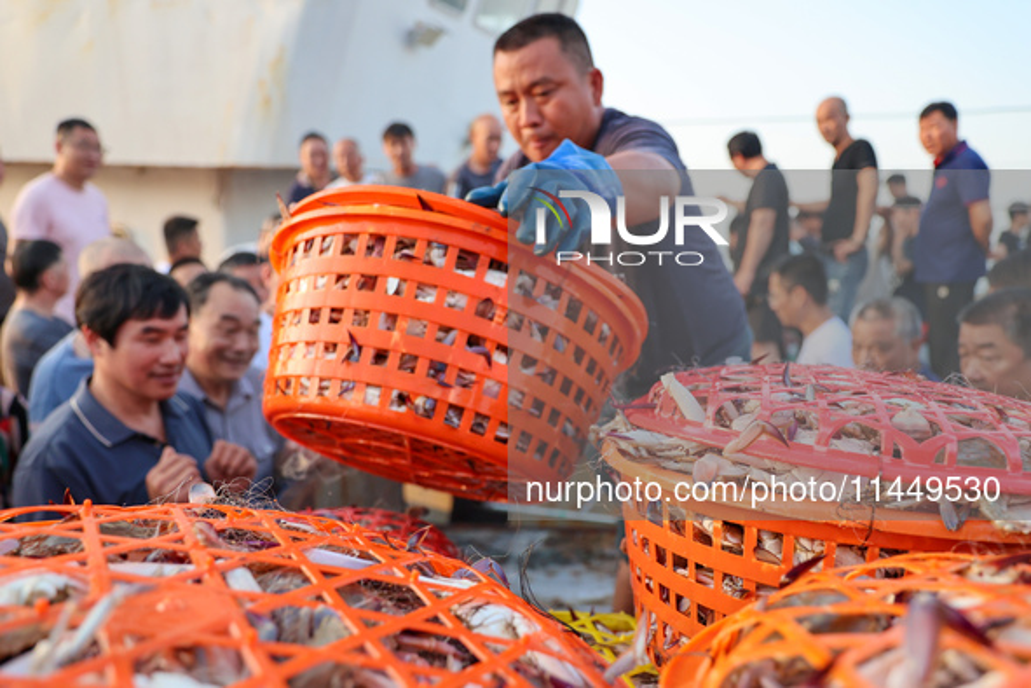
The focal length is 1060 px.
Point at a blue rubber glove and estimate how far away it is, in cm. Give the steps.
Position in the image: (546, 196)
Edges: (466, 199), (618, 177)
Apparent size = √((618 - 466)² + (199 - 177)²) = 154 px
Physical size ≈ 19.6 cm
Distance = focal length · physical size / apparent size = 1060 · 19.6 / 154 = 134.9 cm
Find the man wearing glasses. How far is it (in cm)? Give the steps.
Position in the image: (65, 203)
Edges: (54, 311), (75, 119)
Apparent size = √((75 - 54)² + (311 - 119)²) = 193 px
Physical size ≈ 75.7 cm
Distance = focal length · physical size / apparent size = 1060 · 75.7 / 193 = 415.8 cm
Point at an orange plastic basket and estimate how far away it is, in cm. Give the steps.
Position in the image: (440, 344)
Edges: (279, 292), (607, 393)
Apparent size = √((607 - 279)² + (393 - 292)²) = 343 px
Physical size ≈ 45.1 cm
Distance = focal length · physical size / apparent size = 1060 · 45.1 / 343 = 139.4 cm
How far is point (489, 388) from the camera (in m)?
1.364
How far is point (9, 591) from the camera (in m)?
0.927
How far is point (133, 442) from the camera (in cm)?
206.9
